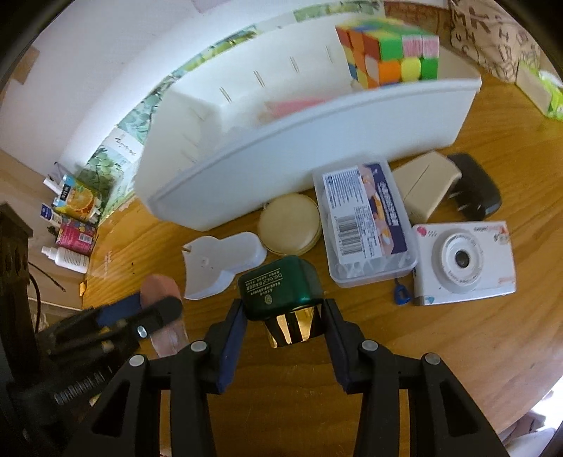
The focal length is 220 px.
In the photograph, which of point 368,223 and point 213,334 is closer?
point 213,334

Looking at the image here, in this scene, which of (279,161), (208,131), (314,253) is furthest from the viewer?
(208,131)

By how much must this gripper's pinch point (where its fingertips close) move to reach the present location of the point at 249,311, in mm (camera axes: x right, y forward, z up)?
(-19, -26, 5)

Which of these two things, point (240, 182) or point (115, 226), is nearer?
point (240, 182)

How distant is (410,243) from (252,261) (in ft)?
0.389

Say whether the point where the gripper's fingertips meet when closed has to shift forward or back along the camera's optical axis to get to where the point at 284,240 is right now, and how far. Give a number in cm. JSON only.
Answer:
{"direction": "forward", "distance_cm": 3.5}

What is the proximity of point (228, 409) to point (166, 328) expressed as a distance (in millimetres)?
103

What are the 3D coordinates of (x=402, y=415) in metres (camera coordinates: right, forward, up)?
(0.088, 0.109, -0.125)

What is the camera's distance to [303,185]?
17.5 centimetres

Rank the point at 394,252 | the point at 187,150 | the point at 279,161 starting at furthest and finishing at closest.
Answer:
1. the point at 187,150
2. the point at 279,161
3. the point at 394,252

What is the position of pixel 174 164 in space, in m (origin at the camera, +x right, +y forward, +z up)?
(-0.127, 0.212, 0.097)

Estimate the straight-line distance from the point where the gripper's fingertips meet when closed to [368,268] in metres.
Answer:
0.054

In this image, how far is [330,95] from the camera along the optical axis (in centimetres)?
21.7

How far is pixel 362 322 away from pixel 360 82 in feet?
0.605

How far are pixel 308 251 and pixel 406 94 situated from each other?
0.450ft

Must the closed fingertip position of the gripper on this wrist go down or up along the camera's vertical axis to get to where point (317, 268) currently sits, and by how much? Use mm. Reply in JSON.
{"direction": "up", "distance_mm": 22}

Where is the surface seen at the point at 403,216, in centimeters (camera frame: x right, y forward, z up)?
(7.4, 12.1, 2.0)

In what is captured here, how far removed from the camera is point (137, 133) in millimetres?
308

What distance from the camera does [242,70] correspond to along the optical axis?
23.7 centimetres

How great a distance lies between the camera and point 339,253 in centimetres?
12.8

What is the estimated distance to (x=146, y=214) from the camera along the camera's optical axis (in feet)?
0.917

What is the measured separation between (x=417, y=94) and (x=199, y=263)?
218 millimetres

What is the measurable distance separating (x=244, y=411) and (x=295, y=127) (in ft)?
0.730

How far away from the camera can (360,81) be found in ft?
0.411

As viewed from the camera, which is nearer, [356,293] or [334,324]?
[334,324]

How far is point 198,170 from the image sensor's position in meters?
0.127

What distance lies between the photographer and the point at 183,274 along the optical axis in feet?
0.705
